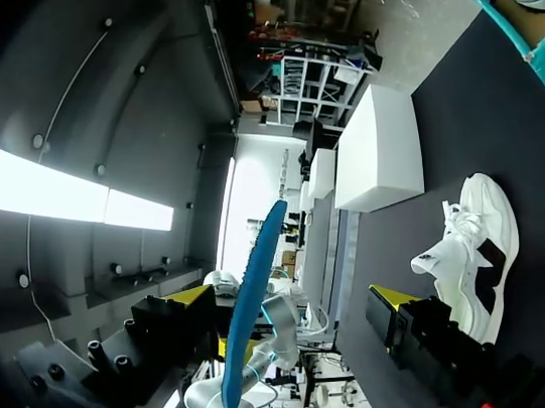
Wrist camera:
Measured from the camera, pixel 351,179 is 2 ft away.
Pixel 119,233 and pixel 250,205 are 9 ft apart.
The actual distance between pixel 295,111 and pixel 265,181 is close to 6 ft.
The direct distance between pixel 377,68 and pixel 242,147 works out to 12 ft.
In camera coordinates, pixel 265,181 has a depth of 16 ft.
